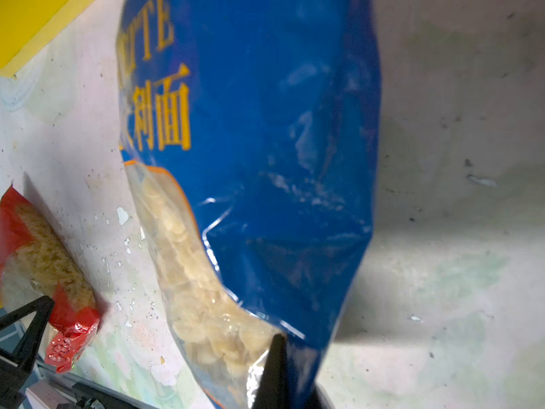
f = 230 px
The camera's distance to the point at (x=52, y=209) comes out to 32.3 centimeters.
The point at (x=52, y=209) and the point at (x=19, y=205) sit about 5.0 centimeters from each other.
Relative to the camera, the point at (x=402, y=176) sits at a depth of 11.8 centimeters.
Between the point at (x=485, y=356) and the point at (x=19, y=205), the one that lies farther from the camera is the point at (x=19, y=205).
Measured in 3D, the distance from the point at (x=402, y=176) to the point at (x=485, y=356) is 10.1 centimeters.
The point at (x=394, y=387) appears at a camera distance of 14.4 centimeters.
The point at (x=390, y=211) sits 12.4 centimeters from the camera.
